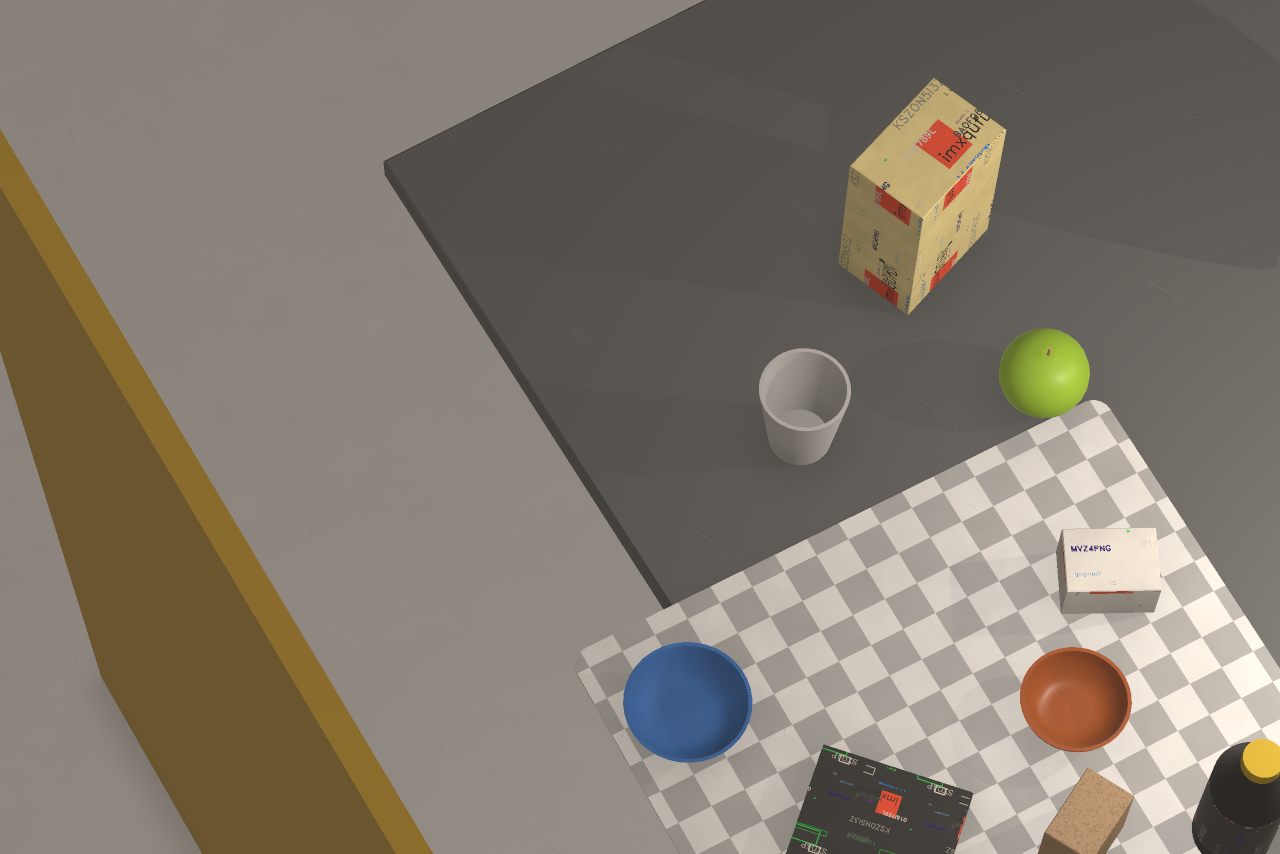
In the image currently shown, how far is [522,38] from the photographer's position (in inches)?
160.63

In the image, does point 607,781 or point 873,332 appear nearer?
point 873,332

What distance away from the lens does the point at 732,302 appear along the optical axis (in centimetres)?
313.5

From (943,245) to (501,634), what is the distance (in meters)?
0.87

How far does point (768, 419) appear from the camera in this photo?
301.1 cm

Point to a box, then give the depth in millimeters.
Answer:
(920, 195), 2993 millimeters

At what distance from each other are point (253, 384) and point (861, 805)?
1168 millimetres

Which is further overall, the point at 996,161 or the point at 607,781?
the point at 607,781

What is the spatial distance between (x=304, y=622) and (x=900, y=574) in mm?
931

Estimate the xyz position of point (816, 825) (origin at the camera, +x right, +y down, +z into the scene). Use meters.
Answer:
(0.133, 0.300, 2.922)

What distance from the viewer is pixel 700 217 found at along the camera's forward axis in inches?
124.74

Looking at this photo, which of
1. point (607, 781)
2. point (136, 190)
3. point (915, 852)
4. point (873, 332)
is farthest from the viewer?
point (136, 190)

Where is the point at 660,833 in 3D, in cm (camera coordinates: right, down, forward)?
(2.0, 38.8, 370.1)

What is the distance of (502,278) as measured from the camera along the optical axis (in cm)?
314.2

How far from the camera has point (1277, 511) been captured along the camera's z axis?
3060mm

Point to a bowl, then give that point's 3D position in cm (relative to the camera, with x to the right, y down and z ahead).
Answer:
(1075, 699), at (33.5, 21.0, 298.2)

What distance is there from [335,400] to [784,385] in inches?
37.03

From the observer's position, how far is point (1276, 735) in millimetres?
2975

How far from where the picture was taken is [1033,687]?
297.6 cm
